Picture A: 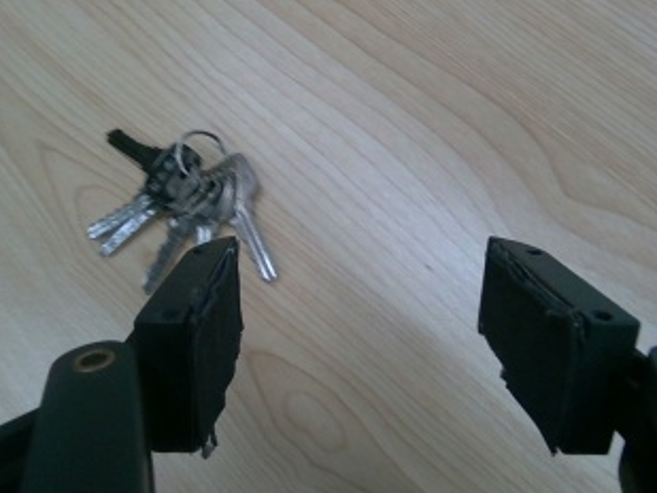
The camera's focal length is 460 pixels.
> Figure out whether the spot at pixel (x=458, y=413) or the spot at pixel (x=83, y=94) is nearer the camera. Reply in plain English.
I'd say the spot at pixel (x=458, y=413).
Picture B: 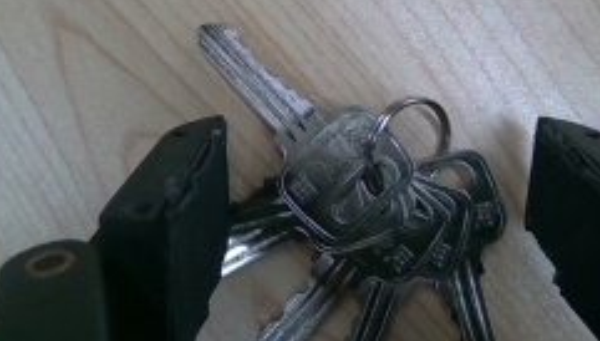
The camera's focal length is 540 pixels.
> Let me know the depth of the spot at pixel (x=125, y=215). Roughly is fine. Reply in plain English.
That's 66 mm.
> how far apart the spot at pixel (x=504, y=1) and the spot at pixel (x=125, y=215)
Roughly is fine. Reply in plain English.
Close to 84 mm.
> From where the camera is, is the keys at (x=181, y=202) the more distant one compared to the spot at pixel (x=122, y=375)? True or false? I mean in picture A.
True
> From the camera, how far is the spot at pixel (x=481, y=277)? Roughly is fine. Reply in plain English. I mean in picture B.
I'd say 111 mm.
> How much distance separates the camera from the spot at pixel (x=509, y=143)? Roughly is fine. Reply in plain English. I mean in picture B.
Depth: 108 mm.
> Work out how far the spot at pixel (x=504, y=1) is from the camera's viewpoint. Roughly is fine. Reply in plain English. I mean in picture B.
The depth is 105 mm.
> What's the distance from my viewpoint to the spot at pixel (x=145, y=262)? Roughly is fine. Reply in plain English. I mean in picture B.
66 mm or so.
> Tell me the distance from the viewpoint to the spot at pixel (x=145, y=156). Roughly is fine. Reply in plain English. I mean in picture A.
184 mm.
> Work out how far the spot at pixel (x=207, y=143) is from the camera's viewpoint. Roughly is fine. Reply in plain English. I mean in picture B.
The spot at pixel (x=207, y=143) sits about 83 mm away.
